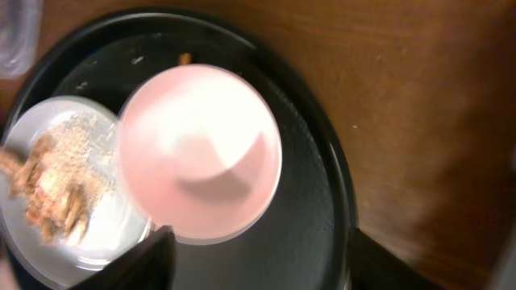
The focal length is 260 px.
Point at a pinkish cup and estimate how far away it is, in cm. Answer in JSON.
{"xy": [199, 141], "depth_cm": 22.7}
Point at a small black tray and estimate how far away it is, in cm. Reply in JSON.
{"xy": [287, 254], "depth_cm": 21.8}
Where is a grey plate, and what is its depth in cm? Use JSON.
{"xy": [60, 263], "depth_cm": 28.1}
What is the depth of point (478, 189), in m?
0.184
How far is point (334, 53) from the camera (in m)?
0.206
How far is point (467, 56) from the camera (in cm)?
18.3
